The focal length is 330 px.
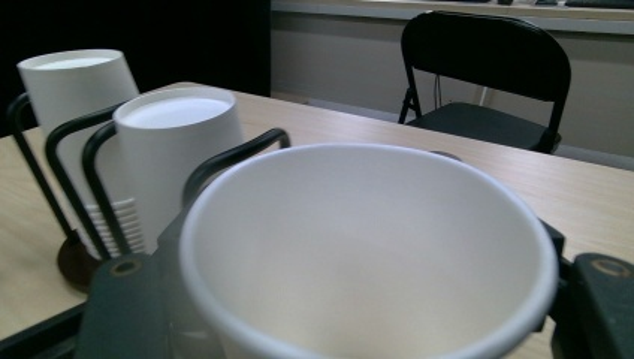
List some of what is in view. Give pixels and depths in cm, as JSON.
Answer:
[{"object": "single white cup", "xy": [365, 247], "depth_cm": 10.7}]

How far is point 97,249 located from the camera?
0.694 feet

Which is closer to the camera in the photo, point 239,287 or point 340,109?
point 239,287

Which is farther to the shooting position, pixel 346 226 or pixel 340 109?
pixel 340 109

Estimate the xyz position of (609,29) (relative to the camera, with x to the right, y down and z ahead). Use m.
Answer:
(1.013, -0.519, 1.120)

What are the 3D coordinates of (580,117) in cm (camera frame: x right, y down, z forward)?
(105.1, -24.5, 128.1)

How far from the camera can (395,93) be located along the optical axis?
1.570 m

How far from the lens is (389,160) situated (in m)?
0.106

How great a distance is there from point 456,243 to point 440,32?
0.895 metres

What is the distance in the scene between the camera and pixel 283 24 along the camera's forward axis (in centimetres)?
166.8

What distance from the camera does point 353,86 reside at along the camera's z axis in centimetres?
165.2

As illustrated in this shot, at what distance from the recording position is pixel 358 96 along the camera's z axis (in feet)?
5.472

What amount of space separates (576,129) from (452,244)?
5.243 ft

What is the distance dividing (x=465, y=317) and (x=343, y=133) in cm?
39.3

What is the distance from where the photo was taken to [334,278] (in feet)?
0.347

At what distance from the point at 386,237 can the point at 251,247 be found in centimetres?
4.3

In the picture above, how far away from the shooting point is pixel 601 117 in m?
1.248

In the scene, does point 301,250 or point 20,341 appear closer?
point 20,341
